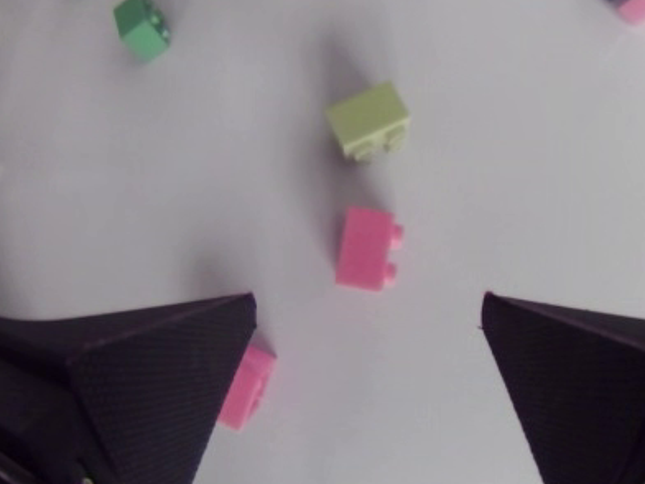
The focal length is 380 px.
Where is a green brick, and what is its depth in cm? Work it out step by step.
Position in the image: (367, 119)
Opposite edges: (338, 139), (406, 109)
Size in pixels = √((406 - 338)² + (139 - 109)²) = 74 px
True size ≈ 3.1 cm
Distance = focal length × true size / size in pixels = 380 × 3.1 / 74 = 15.9 cm
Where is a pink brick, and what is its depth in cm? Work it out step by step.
Position in the image: (372, 236)
Opposite edges: (363, 289), (376, 211)
Size in pixels = √((376 - 363)² + (289 - 211)²) = 79 px
True size ≈ 3.1 cm
Distance = focal length × true size / size in pixels = 380 × 3.1 / 79 = 14.9 cm
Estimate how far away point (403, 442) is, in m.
0.163
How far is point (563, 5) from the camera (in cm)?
20.0
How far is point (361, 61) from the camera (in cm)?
19.0
